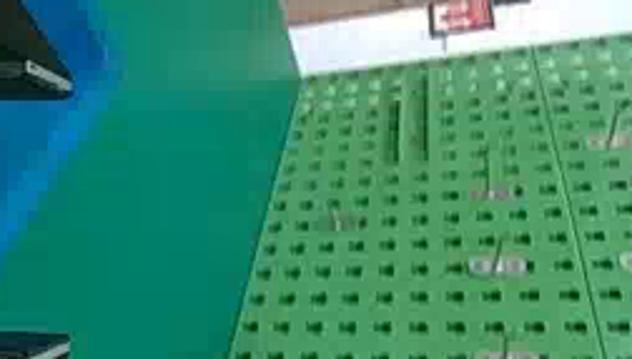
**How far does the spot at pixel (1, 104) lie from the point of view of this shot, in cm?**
Approximately 37.7 cm.

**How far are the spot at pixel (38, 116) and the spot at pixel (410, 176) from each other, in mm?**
Approximately 701 mm.

